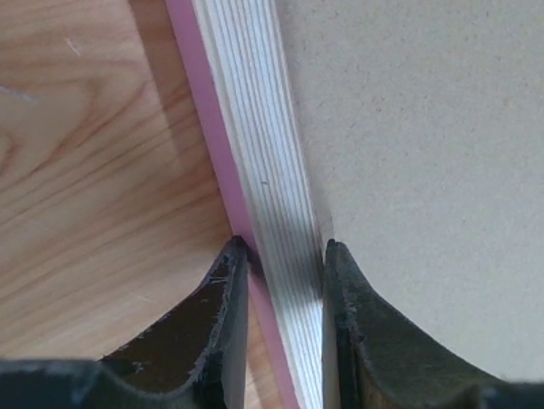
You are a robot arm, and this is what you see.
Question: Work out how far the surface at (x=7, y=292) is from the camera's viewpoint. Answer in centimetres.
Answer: ~13.4 centimetres

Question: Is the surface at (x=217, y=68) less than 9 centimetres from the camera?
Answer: no

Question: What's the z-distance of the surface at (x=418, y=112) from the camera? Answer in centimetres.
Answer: ~15.8 centimetres

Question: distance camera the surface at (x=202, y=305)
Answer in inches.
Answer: ~3.9 inches

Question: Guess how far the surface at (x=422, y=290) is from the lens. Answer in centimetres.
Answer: ~19.5 centimetres

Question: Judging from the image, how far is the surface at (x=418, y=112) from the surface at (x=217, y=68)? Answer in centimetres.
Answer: ~6.4 centimetres

